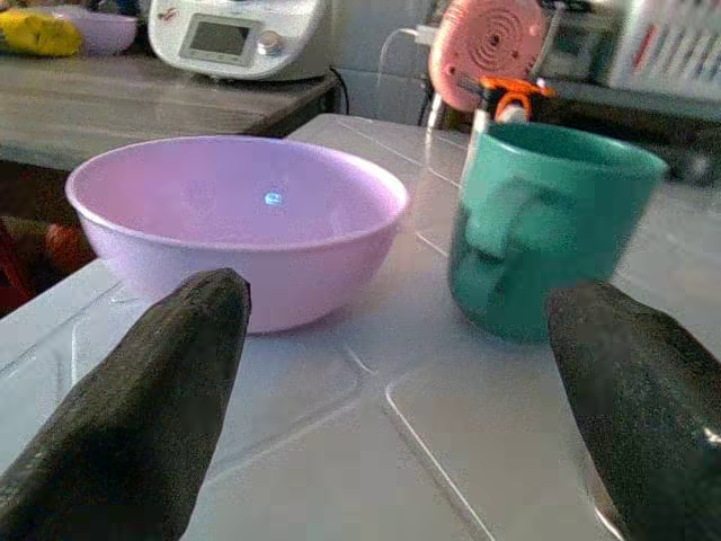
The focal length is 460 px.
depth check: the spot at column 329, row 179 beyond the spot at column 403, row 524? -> Yes.
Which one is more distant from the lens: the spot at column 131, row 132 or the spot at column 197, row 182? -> The spot at column 131, row 132.
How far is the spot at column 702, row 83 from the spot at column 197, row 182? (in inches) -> Approximately 25.3 inches.
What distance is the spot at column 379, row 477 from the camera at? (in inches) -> Approximately 6.0 inches.
